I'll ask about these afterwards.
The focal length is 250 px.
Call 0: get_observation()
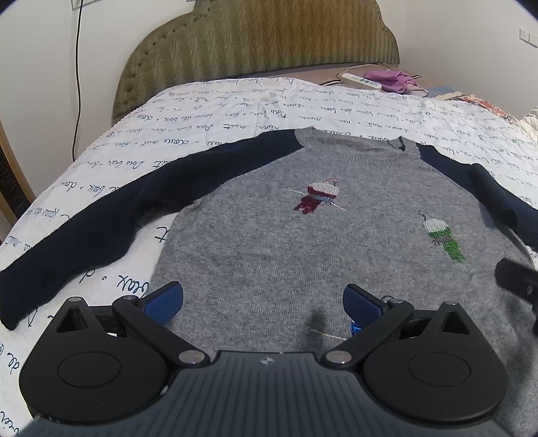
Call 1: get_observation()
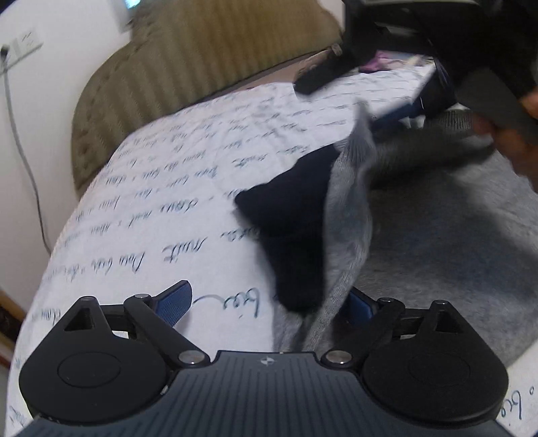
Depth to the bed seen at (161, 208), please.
Roughly 11.3 inches.
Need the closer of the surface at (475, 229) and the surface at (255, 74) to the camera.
The surface at (475, 229).
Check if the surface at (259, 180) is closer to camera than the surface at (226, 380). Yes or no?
No.
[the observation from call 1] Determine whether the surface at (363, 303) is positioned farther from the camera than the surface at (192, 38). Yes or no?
No.
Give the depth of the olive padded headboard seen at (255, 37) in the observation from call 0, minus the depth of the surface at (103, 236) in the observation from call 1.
24.3 inches.
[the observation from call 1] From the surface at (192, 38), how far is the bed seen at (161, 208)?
Roughly 33.1 inches.
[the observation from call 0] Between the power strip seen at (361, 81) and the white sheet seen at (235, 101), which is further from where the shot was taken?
The power strip.
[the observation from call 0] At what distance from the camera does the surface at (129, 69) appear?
Roughly 26.6 inches.
